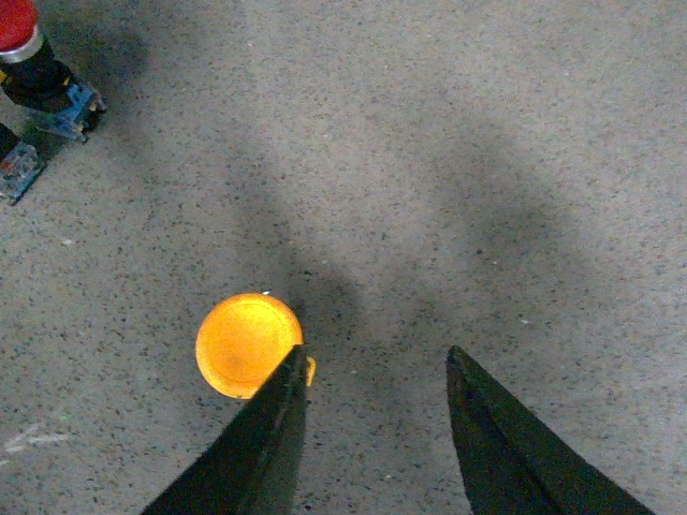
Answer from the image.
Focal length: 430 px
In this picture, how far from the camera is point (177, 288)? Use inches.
Its depth is about 9 inches.
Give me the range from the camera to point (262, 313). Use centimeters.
Close to 16 centimeters.
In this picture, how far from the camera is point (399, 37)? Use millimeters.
I'd say 306 millimeters.
